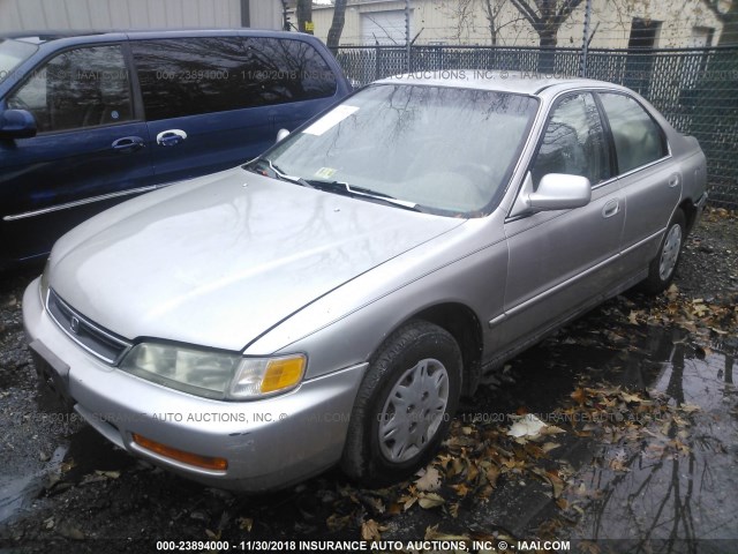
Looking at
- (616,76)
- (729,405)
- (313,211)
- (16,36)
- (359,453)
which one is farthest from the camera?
(616,76)

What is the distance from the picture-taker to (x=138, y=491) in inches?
102

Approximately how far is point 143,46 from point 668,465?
4474 millimetres

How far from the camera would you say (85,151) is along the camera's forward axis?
4305 mm

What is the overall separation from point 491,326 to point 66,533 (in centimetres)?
198

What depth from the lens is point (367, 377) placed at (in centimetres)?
231

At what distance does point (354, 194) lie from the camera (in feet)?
9.97

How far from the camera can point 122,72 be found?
4562mm

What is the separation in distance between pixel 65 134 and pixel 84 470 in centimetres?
256

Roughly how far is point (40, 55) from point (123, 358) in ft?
9.93

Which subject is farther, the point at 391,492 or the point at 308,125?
the point at 308,125

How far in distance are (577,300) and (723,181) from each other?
4922 mm

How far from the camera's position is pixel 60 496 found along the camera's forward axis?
2.54 m

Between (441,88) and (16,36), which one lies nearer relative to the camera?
(441,88)

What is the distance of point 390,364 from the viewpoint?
7.73 ft

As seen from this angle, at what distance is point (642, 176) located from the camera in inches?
155

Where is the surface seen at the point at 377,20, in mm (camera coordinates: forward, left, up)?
(16812, -238, 7068)

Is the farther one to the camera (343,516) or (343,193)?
(343,193)

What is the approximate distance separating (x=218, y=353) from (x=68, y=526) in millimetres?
1025

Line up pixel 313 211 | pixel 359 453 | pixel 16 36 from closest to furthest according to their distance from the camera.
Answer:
pixel 359 453 → pixel 313 211 → pixel 16 36

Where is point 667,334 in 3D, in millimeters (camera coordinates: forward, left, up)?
(4234, -2068, -396)

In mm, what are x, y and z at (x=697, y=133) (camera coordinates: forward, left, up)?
(7273, -3910, 1711)

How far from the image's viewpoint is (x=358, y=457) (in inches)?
94.2
